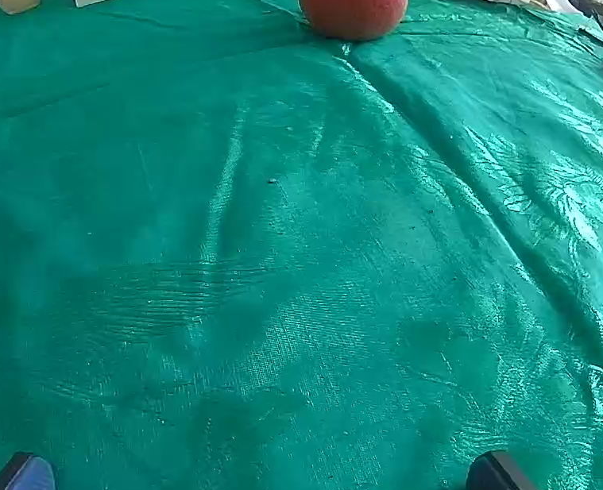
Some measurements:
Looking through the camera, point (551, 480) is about 11 cm away.
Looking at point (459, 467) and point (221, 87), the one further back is point (221, 87).
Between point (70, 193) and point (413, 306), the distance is 14 cm.
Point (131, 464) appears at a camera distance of 11 cm.
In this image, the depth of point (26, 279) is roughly 15 cm.
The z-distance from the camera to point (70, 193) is 18 cm.
